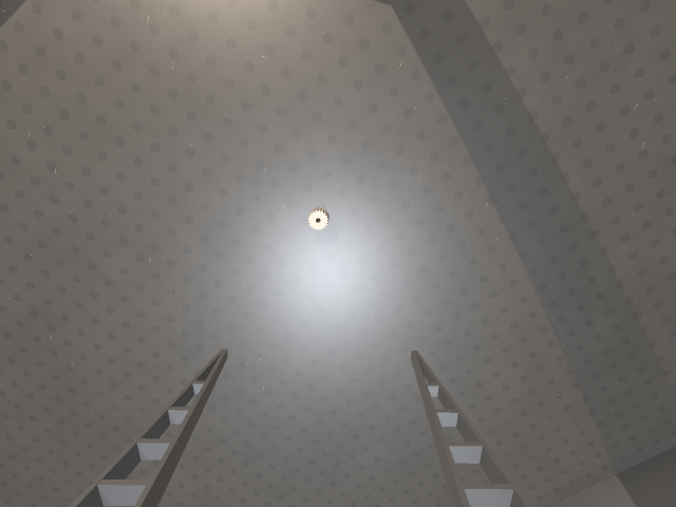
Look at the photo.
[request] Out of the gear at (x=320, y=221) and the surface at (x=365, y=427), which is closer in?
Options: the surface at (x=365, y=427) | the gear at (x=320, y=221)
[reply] the gear at (x=320, y=221)
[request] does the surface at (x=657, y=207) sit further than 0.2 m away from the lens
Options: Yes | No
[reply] Yes
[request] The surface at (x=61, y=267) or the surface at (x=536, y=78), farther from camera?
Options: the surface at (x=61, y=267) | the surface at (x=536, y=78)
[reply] the surface at (x=61, y=267)
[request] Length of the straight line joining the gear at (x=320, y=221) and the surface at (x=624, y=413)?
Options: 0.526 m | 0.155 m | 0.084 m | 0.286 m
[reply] 0.526 m
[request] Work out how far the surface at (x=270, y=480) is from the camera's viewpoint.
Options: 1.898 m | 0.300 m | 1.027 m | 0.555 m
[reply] 0.555 m
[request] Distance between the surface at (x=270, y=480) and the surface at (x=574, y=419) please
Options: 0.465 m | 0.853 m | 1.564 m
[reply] 0.465 m
